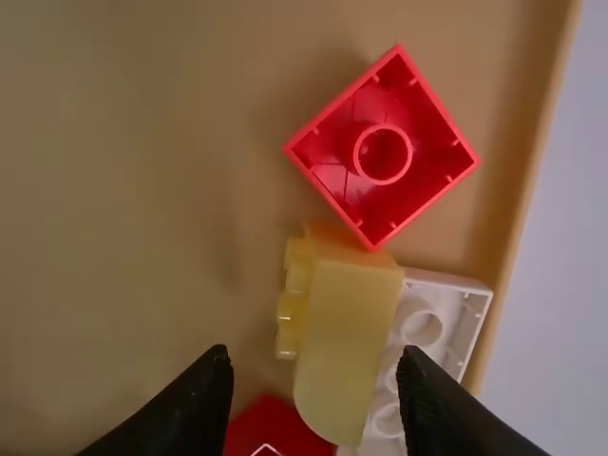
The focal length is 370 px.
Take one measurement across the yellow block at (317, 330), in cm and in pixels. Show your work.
True span ≈ 2.8 cm
Opposite edges: (277, 320), (383, 347)
Span in pixels = √((383 − 277)² + (347 − 320)²) = 109 px
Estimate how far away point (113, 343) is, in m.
0.11
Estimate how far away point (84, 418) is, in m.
0.12
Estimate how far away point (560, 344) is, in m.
0.13
